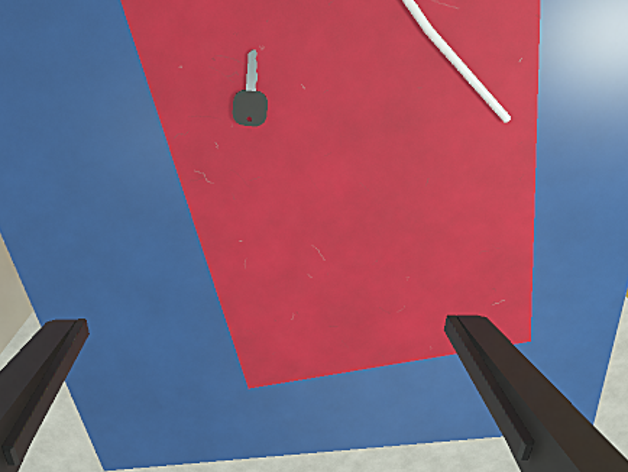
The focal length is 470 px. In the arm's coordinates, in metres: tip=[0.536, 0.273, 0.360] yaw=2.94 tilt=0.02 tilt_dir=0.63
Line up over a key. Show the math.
Key: pixel (251, 99)
Spot straight below the gripper: (268, 95)
Error right in the image: about -0.013 m
Error up in the image: about -0.002 m
Image right, in the arm's axes = (cos(yaw), sin(yaw)) = (cos(2.94), sin(2.94)) = (-0.980, 0.200)
Image up, in the arm's axes = (-sin(yaw), cos(yaw)) = (-0.200, -0.980)
Move = error right * image right + error up * image up = -0.013 * (-0.980, 0.200) + (-0.002) * (-0.200, -0.980) = (0.013, -0.001) m
New position = tip + move = (0.536, 0.273) + (0.013, -0.001) = (0.549, 0.272) m
Length of the move = sqrt(0.013^2 + (-0.001)^2) = 0.013 m
Lined up before moving (within 0.02 m)? 0.013 < 0.02, so yes
